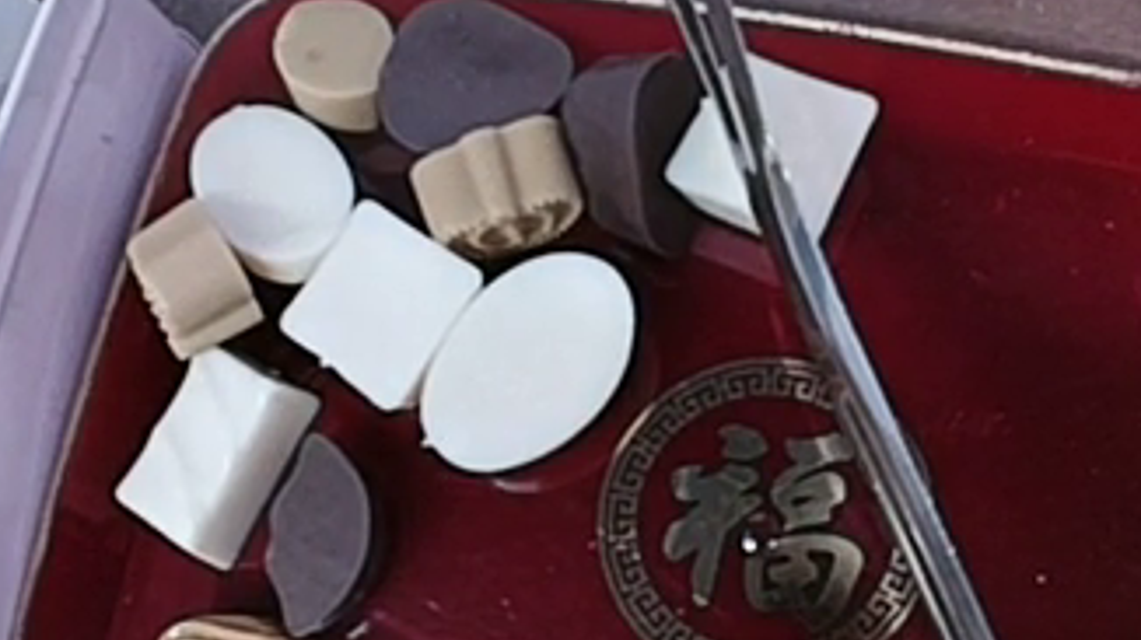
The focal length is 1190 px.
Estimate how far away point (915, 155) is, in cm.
20.7
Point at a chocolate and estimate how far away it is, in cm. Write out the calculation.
Location: (470, 64)
Endpoints: (384, 92), (550, 35)
Apparent span = √((550 − 384)² + (92 − 35)²) = 176 px
Real span ≈ 3.1 cm
Depth = focal length × real span / apparent span = 1190 × 3.1 / 176 = 21.0 cm
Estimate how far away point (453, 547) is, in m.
0.195
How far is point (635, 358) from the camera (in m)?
0.190
